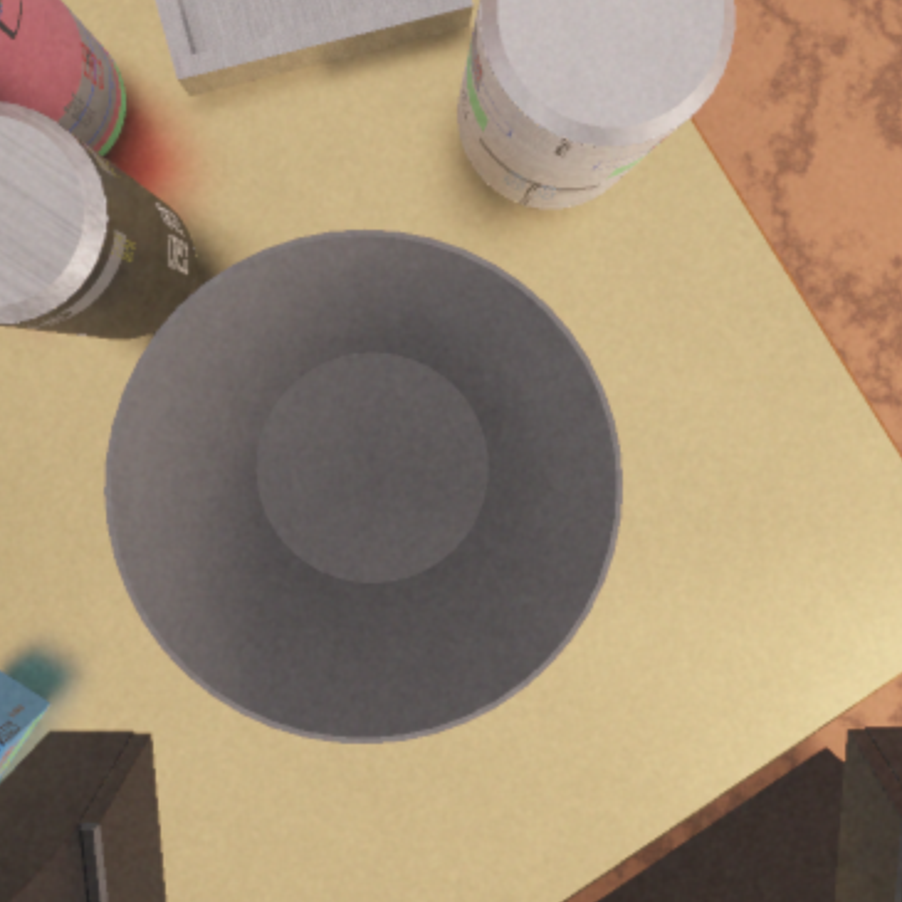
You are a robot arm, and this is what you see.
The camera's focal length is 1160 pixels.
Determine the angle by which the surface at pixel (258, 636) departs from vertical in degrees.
24
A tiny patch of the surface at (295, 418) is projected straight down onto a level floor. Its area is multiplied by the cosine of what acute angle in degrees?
0
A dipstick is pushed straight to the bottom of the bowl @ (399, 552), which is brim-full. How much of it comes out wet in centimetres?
7.5
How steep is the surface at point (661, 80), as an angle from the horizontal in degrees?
0
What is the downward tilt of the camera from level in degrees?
85
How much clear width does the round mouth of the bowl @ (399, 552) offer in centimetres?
14.6
